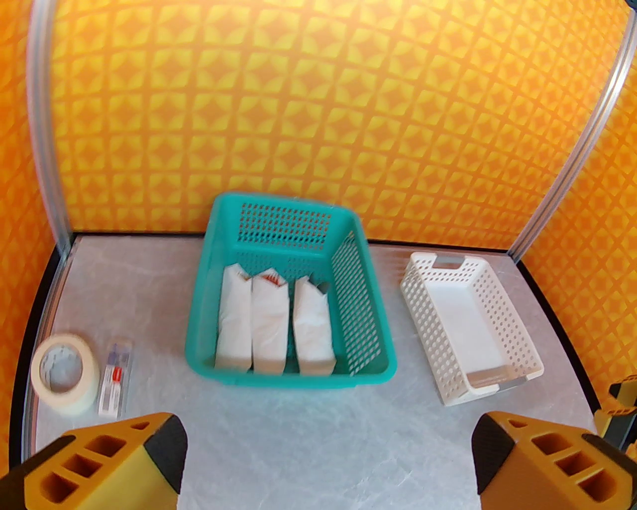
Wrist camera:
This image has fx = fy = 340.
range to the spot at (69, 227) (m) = 0.533
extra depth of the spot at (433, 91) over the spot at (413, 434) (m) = 0.073
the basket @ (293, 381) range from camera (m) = 0.360
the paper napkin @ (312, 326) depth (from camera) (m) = 0.513
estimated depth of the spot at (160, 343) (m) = 0.452
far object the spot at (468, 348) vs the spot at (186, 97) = spot at (468, 348)
